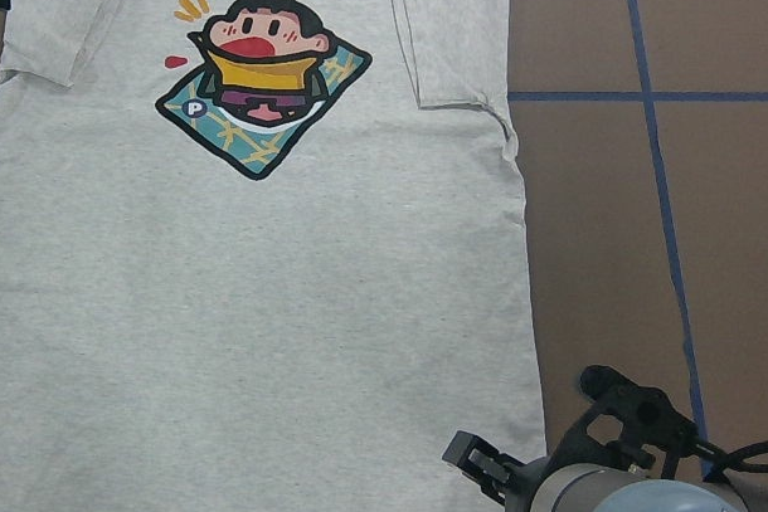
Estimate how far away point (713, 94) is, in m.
0.901
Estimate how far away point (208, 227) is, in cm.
84.8
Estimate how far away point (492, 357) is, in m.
0.805
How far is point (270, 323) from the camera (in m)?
0.817
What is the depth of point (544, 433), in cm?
78.2
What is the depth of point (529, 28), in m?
0.931
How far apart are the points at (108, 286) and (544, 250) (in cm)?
41.6
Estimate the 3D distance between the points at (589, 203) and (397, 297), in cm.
21.6
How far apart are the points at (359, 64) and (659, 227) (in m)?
0.336
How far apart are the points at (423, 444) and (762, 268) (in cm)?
36.9
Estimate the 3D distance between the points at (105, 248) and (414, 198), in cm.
30.2
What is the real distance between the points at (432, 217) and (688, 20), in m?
0.362
